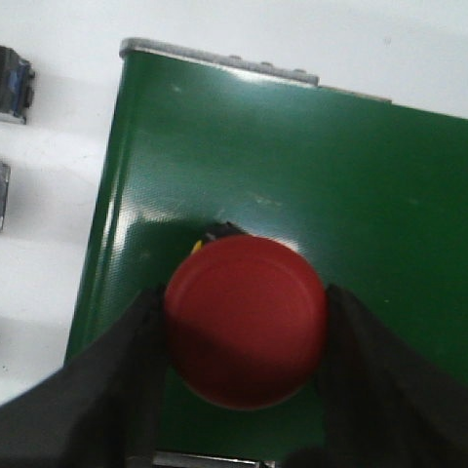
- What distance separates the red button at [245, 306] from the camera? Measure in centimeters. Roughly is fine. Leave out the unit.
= 11
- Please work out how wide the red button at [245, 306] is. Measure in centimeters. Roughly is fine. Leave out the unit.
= 4
